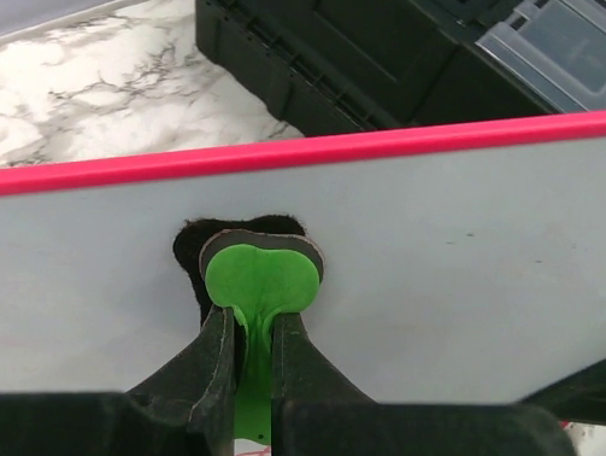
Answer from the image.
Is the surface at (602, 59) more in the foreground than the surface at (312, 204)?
No.
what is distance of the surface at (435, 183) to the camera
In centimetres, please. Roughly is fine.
14 cm.
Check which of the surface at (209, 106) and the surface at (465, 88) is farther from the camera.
The surface at (209, 106).
